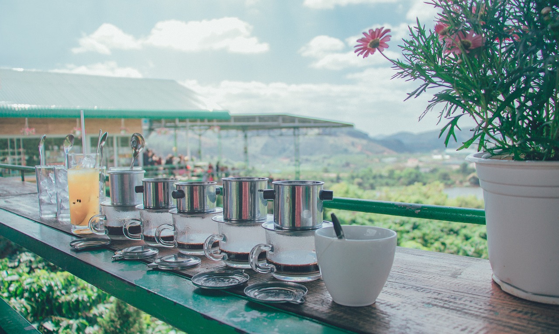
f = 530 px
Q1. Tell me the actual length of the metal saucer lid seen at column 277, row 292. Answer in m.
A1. 0.074 m.

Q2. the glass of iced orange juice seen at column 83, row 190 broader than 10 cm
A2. No.

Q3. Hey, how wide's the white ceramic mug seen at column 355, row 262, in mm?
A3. 91 mm.

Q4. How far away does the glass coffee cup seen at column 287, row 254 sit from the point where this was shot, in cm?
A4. 68.7 cm.

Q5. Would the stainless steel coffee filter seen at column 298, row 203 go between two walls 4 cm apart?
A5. No.

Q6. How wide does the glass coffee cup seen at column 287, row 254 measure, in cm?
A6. 8.4 cm.

